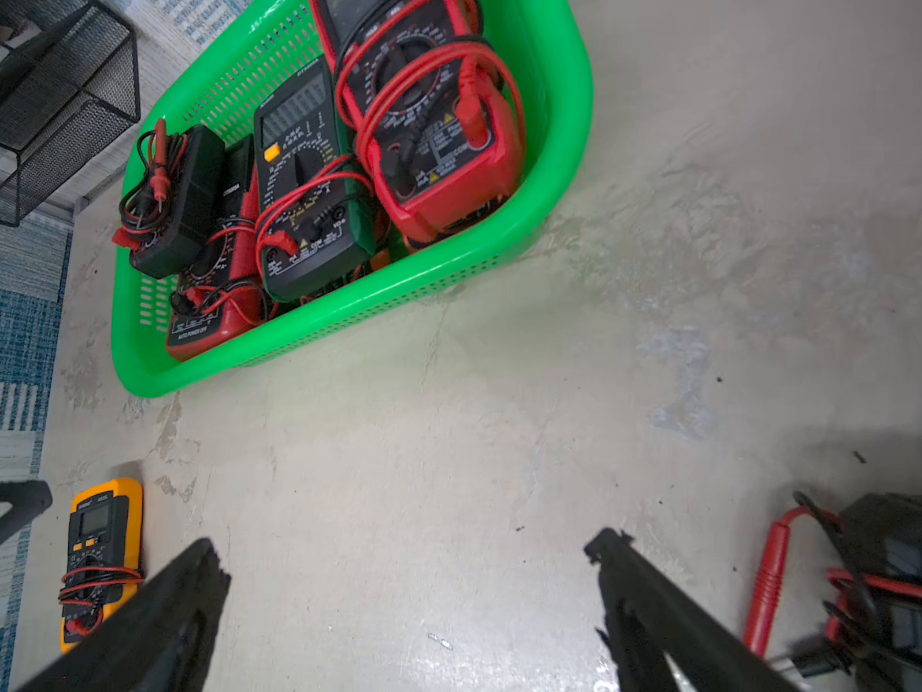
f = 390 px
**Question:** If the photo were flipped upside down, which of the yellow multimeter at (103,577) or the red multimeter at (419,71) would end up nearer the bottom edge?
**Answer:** the red multimeter

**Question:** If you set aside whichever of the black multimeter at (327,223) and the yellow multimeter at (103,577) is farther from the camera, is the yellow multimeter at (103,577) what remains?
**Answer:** no

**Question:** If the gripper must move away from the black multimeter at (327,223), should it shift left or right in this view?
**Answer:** right

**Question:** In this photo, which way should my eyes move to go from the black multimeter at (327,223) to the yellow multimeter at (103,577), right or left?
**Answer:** left

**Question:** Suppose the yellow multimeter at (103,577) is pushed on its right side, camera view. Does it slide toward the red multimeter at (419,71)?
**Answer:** no

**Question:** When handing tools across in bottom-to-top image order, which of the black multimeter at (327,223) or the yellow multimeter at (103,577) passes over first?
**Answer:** the yellow multimeter

